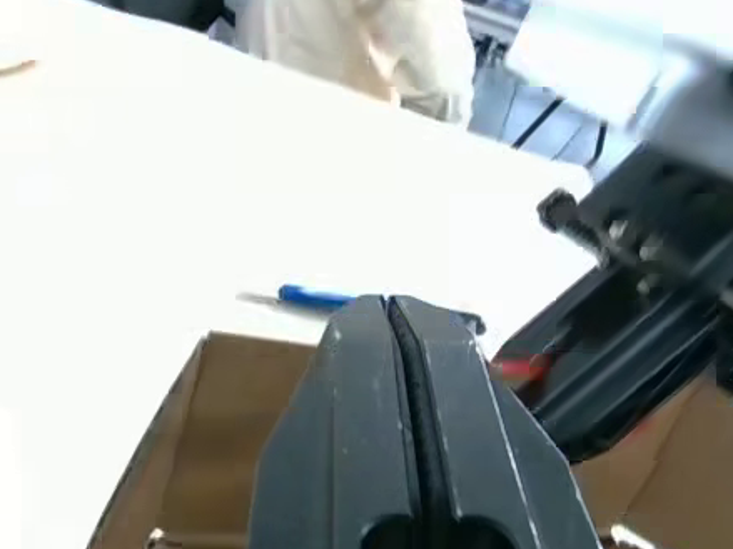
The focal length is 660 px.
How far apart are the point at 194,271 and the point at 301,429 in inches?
13.03

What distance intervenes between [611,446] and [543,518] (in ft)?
0.26

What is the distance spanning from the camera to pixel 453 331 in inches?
2.87

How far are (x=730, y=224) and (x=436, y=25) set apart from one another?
2.766 feet

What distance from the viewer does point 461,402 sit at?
0.06 meters

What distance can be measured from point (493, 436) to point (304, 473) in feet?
0.06

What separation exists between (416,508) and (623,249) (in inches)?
3.78

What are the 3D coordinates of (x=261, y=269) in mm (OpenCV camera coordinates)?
(-65, -3, 406)

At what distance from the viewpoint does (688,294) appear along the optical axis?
12.7 centimetres

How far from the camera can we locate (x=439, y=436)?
0.06 m

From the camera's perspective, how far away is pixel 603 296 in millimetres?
143

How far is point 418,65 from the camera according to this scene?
0.91 m

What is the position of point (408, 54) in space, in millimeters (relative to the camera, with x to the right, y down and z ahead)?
(56, -303, 907)

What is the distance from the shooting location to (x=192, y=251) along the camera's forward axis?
1.310ft

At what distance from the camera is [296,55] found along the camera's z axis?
0.95m

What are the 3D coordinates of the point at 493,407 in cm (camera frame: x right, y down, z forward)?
(1.2, 1.3, 6.2)

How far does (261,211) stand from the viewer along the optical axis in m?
0.47
